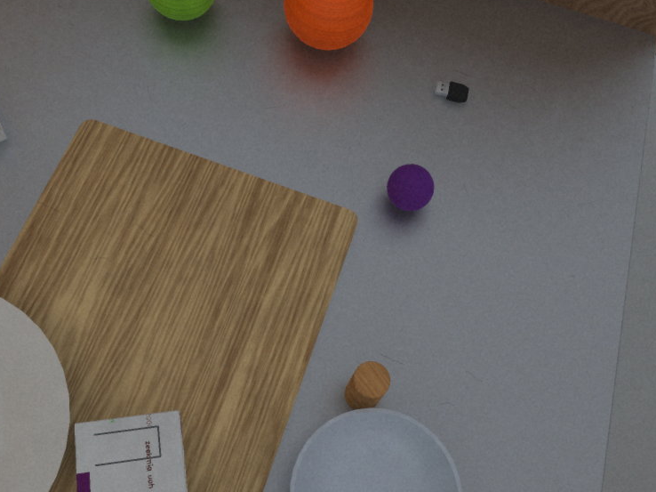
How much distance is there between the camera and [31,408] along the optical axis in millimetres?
566

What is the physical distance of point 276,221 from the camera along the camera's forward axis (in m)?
0.664

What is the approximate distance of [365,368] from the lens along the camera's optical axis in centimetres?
57.6

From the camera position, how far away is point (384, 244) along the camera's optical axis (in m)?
0.672

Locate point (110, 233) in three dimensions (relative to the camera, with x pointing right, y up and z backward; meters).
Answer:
(-0.176, 0.010, -0.641)

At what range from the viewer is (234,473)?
1.889 ft

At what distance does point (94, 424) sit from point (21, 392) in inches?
2.56

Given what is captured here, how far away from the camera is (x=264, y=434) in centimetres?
59.0

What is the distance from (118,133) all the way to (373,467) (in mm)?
349

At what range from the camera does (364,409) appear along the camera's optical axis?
22.91 inches

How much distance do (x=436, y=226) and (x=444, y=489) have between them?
222 millimetres

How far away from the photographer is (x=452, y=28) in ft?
2.554

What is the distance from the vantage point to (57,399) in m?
0.567

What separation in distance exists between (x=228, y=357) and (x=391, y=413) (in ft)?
0.434

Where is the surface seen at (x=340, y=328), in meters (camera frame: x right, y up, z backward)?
(0.010, -0.066, -0.635)

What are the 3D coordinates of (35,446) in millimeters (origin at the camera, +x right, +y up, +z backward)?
(-206, -141, -555)
